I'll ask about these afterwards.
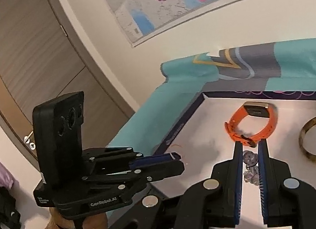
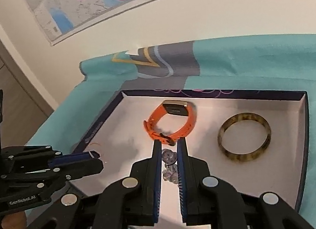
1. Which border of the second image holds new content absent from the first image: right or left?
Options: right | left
right
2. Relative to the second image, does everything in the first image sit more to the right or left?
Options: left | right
right
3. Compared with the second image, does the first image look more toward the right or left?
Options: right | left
left
